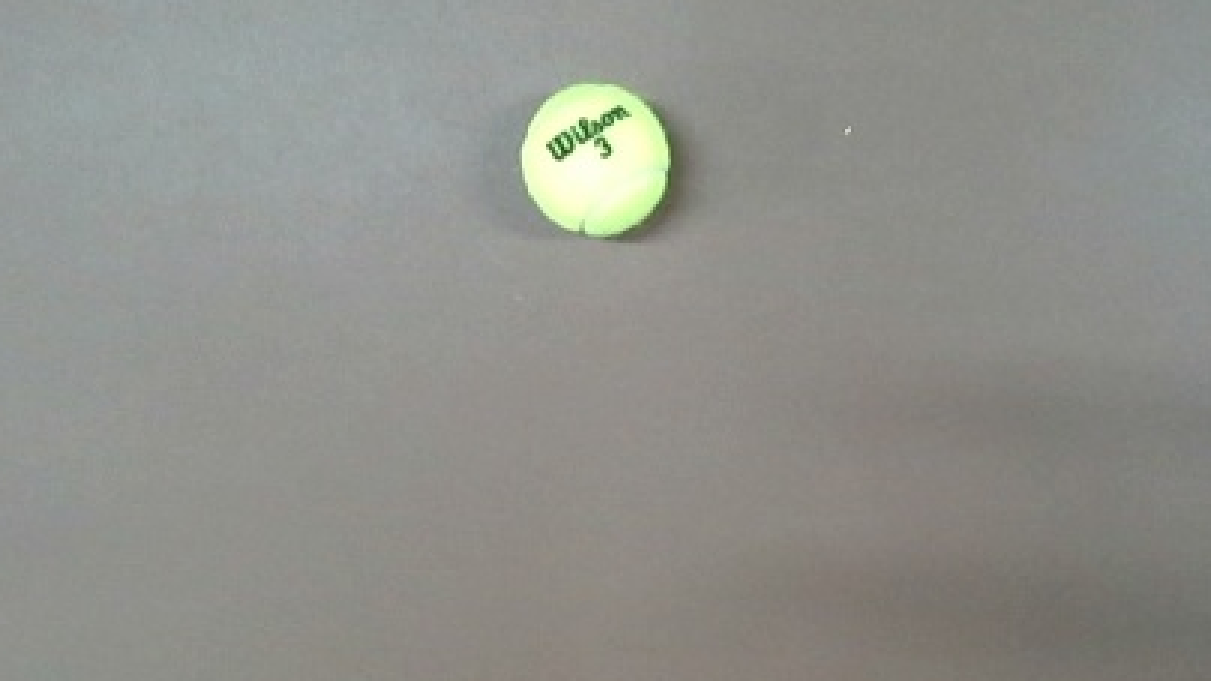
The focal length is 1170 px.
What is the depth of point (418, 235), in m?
0.588
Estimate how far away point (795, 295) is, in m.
0.591
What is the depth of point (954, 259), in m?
0.585
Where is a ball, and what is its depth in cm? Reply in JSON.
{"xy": [595, 157], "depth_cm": 51.6}
